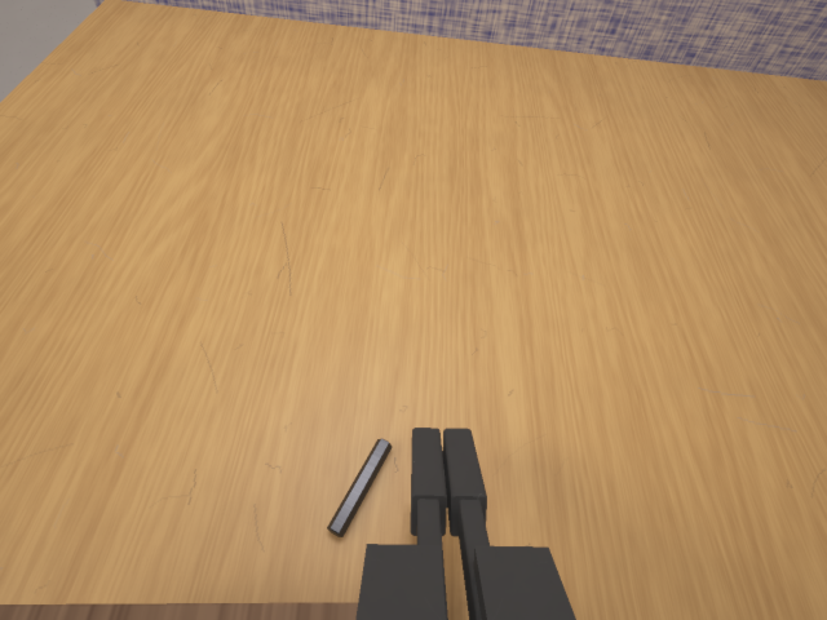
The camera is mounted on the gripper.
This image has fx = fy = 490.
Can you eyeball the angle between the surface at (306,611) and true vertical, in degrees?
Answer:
88
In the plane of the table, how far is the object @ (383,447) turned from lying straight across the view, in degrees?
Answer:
64
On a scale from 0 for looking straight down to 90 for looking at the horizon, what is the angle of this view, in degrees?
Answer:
37
